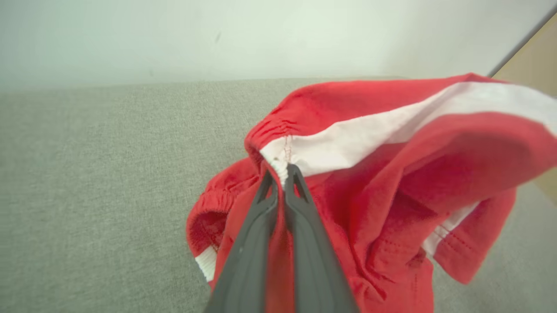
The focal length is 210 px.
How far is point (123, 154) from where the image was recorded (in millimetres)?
179

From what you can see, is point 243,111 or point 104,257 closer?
point 104,257

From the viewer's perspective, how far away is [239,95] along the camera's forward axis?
28.0 cm

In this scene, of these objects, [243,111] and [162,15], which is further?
[162,15]

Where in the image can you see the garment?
(383, 174)

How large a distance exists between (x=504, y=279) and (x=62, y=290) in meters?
0.406

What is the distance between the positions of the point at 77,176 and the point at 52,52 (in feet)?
0.953

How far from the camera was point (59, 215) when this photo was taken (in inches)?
5.44

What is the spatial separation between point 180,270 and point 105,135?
0.143 metres

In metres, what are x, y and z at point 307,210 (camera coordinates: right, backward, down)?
(0.011, -0.080, 0.017)

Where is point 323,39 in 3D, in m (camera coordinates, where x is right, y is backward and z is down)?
(0.097, -0.466, -0.284)

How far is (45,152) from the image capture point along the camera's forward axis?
162 millimetres

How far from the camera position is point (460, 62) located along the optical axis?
742 mm

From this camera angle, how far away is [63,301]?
0.113m

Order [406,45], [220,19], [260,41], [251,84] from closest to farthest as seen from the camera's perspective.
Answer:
[251,84] → [220,19] → [260,41] → [406,45]

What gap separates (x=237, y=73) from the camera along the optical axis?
1.476ft

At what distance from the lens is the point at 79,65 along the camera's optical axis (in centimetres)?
32.2

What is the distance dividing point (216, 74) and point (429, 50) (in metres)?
0.644
